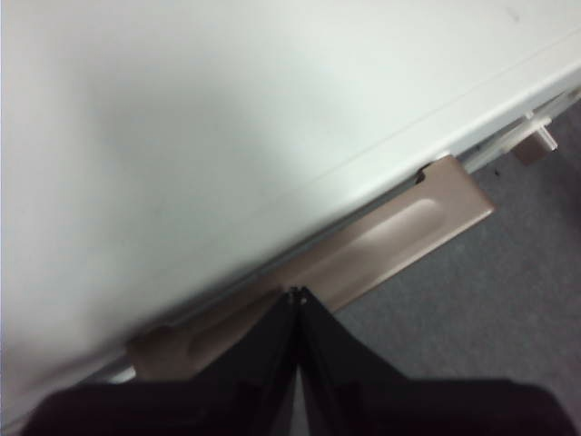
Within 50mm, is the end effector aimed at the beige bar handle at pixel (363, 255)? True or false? True.
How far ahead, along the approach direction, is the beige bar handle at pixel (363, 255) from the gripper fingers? 2.5cm.
